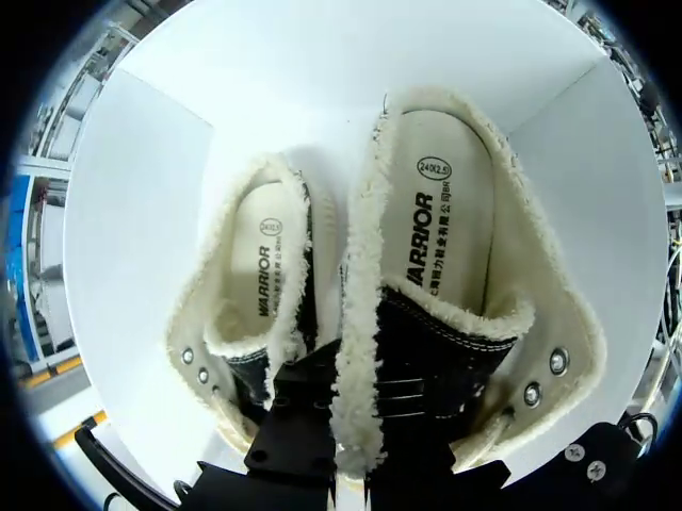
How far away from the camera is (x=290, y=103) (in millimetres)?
148

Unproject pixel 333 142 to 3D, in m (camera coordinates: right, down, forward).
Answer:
(-0.011, -0.094, 0.160)

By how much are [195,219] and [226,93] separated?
0.377 ft

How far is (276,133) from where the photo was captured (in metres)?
0.161

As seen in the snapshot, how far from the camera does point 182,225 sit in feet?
0.553

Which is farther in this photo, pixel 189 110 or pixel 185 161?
pixel 185 161

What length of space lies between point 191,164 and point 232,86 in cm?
8.7

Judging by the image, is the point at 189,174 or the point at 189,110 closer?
the point at 189,110

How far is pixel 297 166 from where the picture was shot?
0.163 m

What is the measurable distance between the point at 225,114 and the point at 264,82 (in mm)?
62

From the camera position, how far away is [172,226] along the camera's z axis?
0.155 m

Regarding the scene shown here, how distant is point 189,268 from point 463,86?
27.1 cm

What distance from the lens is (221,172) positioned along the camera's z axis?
0.546 feet

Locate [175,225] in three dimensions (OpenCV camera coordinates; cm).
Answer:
(-15.5, -3.3, 15.9)

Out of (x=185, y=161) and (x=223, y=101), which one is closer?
(x=223, y=101)

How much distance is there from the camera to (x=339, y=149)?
0.160 metres

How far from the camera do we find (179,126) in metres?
0.130

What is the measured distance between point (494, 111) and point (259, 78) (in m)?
0.180

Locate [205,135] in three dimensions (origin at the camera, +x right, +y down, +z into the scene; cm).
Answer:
(-13.9, -12.4, 16.3)

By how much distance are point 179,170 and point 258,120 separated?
0.085 meters

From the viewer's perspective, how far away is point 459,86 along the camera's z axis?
10.6 centimetres
